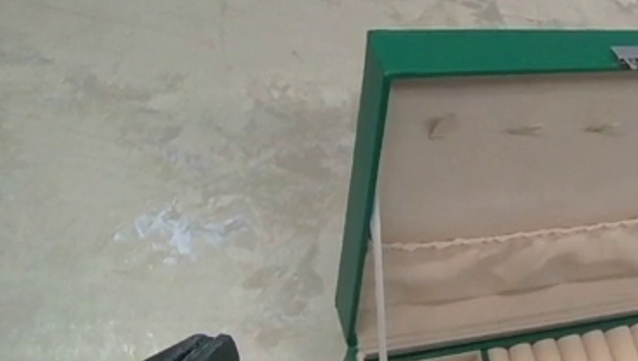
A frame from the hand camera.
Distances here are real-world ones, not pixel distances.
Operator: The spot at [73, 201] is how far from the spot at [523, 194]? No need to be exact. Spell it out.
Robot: twenty-seven centimetres
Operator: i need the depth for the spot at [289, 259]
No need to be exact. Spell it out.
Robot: forty-seven centimetres
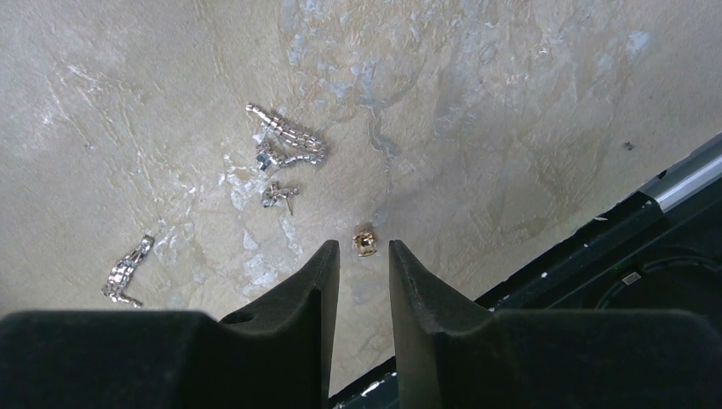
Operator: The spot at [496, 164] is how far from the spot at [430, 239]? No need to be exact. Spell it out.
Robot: five centimetres
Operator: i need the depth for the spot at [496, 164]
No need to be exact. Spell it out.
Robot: seventeen centimetres
